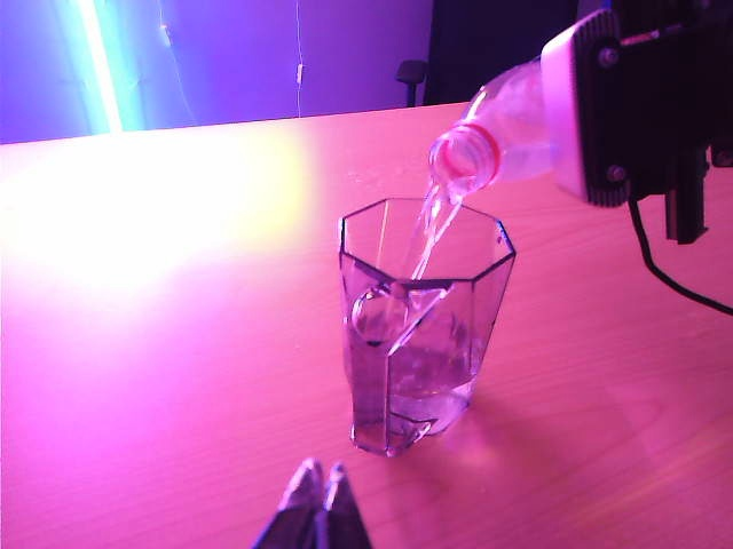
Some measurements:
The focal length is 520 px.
(1) Work out whether the spot at pixel 188,153 or the spot at pixel 383,356 is the more distant one.
Solution: spot at pixel 188,153
(2) What's the distance from my viewpoint to the spot at pixel 187,38 in centimetres?
Solution: 160.0
(3) Estimate the camera's range to the spot at pixel 593,277. (Unit: centimetres)
Solution: 39.7
(4) What depth does the camera see the spot at pixel 514,487 at in centimetres?
Solution: 24.5
(5) How far back from the lens is the spot at pixel 592,458 in centimetres?
Solution: 26.0
(6) The spot at pixel 115,112 and the spot at pixel 188,153: distance in centimetres?
Solution: 124.1
(7) i need the depth for the spot at pixel 115,112
(Unit: centimetres)
Solution: 161.6
